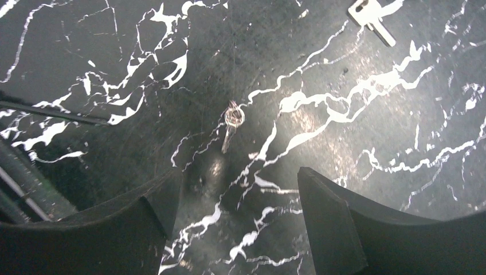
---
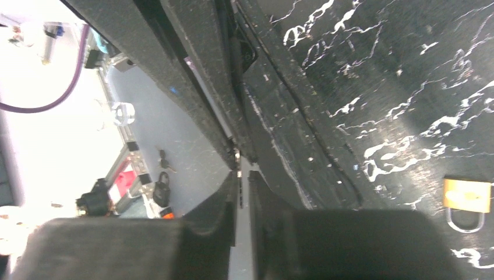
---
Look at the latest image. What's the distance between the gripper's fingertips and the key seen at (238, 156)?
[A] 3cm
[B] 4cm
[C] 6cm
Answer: A
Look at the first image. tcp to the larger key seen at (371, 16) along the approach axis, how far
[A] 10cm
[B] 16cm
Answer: A
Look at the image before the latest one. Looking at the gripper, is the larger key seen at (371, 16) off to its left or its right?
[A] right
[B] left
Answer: A
